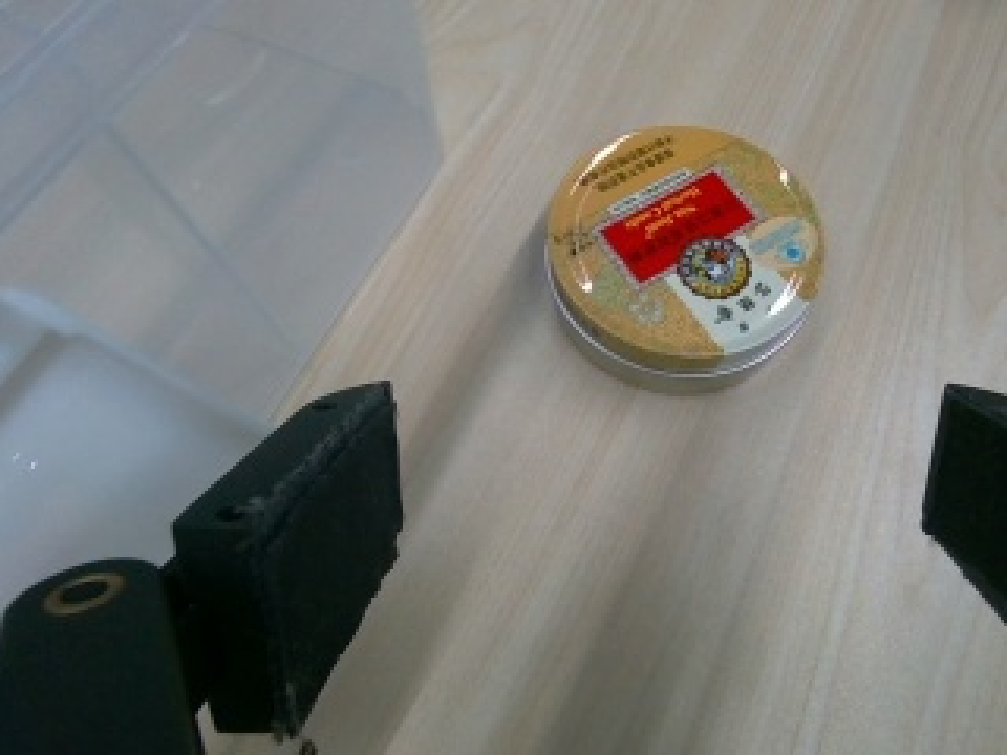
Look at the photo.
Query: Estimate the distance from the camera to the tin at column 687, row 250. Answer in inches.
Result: roughly 6.7 inches
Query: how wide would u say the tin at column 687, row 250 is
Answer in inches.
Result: roughly 2.7 inches
